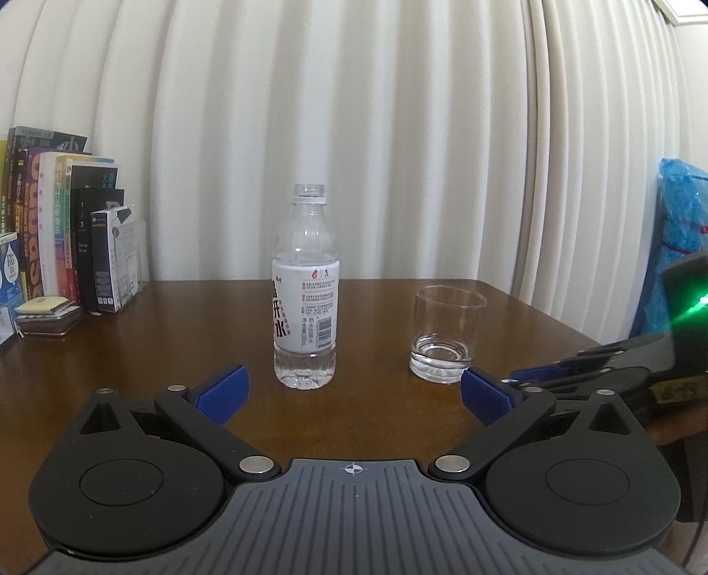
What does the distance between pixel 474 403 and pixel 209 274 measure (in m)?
0.608

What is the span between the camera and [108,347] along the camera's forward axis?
1.035 feet

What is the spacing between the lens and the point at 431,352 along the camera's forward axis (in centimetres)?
31.8

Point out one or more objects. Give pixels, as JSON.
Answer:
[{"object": "clear glass", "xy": [447, 336]}, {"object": "uncapped clear water bottle", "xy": [305, 291]}, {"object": "blue bag", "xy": [682, 238]}]

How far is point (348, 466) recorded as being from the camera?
0.062m

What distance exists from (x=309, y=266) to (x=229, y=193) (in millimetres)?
404

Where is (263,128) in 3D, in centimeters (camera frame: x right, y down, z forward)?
(-17.4, -32.3, 57.8)

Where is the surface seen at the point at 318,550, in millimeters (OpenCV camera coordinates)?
(-5, 39, 40)

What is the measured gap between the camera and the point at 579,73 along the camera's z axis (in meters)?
0.645

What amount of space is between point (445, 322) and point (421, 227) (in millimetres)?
443

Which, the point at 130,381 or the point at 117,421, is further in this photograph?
the point at 130,381

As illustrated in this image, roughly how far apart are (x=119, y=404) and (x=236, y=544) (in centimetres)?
6.2

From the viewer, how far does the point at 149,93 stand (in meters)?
0.469

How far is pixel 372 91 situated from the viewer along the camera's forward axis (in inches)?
23.34

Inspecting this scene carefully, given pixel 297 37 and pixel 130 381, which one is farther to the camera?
pixel 297 37

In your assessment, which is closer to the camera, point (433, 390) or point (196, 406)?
point (196, 406)

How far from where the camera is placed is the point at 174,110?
493mm

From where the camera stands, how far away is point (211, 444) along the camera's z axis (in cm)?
6.6
